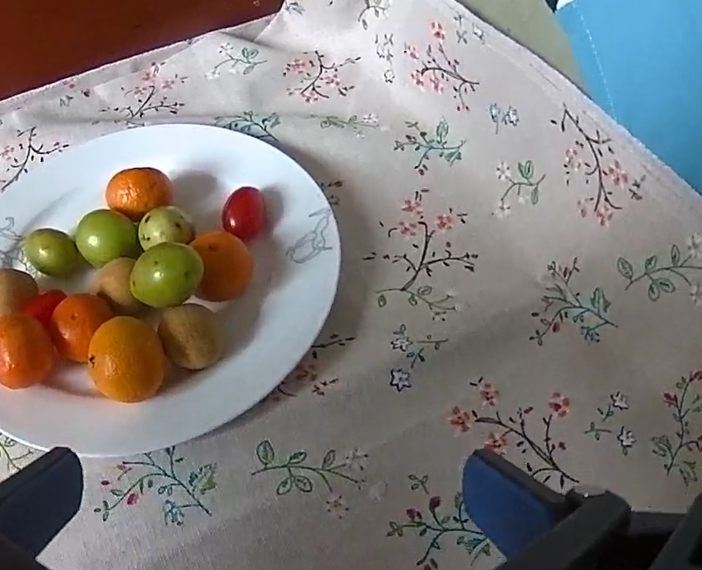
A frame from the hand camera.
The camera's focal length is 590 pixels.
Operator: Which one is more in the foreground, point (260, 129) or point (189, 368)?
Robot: point (189, 368)
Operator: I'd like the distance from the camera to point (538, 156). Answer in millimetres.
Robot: 279
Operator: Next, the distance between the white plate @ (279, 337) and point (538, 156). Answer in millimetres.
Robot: 153
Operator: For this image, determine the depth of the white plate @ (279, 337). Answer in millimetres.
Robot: 250
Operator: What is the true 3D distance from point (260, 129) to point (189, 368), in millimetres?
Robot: 164
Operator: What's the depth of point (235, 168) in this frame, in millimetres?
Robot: 317
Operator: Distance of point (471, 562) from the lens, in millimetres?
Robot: 203
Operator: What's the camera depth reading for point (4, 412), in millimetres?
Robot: 217
